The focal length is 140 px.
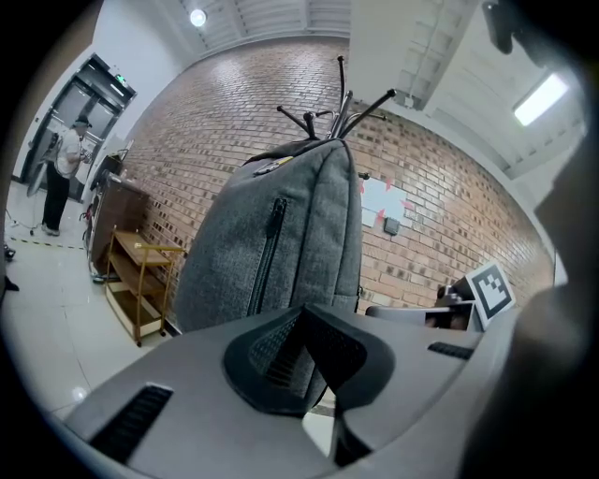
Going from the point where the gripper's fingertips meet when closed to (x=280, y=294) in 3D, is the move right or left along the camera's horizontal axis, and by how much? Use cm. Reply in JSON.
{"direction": "left", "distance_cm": 2.8}

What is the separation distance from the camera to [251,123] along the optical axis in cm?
93.7

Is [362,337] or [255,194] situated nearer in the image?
[362,337]

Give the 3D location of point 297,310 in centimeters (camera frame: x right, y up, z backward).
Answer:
(-0.4, -5.4, -9.9)

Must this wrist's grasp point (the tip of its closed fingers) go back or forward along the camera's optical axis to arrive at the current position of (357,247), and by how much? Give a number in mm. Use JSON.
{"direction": "forward", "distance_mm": 33}

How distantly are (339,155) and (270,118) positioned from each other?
118.0cm

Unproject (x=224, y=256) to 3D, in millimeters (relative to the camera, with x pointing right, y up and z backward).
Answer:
(-84, -21, -141)

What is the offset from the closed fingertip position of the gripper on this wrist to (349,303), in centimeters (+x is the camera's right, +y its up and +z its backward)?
(3.9, -1.2, -1.8)

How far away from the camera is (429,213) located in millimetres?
709

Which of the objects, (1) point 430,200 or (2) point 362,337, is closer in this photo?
(2) point 362,337

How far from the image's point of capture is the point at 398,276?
0.694 meters

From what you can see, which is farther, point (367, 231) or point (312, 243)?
point (367, 231)

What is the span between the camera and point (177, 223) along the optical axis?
91.7 cm

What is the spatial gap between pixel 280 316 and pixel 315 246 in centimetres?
7.2

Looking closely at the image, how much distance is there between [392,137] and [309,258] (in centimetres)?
119.5

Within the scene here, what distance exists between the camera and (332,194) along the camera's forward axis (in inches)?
6.06

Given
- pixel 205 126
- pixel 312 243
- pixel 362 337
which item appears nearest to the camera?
pixel 362 337

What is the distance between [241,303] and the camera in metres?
0.122

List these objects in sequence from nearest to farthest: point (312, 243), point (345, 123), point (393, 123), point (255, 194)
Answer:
point (312, 243)
point (255, 194)
point (345, 123)
point (393, 123)

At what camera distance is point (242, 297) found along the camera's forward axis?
0.404 feet

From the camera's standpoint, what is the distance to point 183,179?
37.88 inches

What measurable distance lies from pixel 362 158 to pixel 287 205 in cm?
89.7

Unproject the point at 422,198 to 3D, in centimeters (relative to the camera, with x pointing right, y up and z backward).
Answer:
(77.1, 25.0, -72.4)

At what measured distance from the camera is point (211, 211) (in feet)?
0.617

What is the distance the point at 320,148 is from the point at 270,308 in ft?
0.670

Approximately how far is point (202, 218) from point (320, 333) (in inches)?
43.06

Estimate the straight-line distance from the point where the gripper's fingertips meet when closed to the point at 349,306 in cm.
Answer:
4.5
